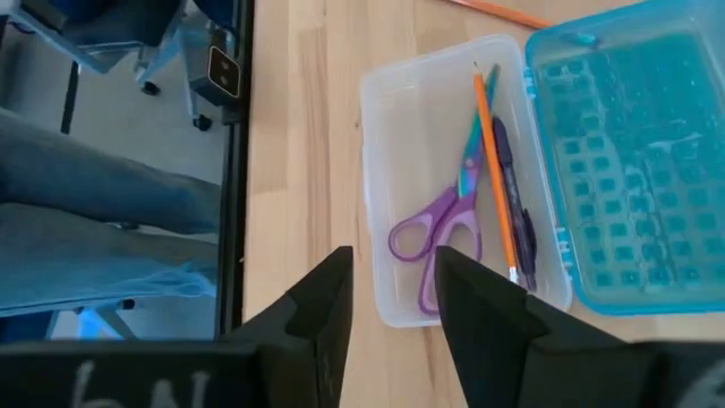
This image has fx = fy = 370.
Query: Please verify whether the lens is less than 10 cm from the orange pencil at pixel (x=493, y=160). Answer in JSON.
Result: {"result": false}
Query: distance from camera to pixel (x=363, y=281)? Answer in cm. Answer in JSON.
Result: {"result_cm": 31.5}
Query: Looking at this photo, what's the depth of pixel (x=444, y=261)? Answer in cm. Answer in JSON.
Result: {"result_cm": 9.9}
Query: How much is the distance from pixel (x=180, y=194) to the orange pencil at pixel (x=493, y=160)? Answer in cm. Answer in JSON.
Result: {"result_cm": 94.5}
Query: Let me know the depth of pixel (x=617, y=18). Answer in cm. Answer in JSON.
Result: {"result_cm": 28.4}
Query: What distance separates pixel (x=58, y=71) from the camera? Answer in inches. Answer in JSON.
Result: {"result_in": 70.7}
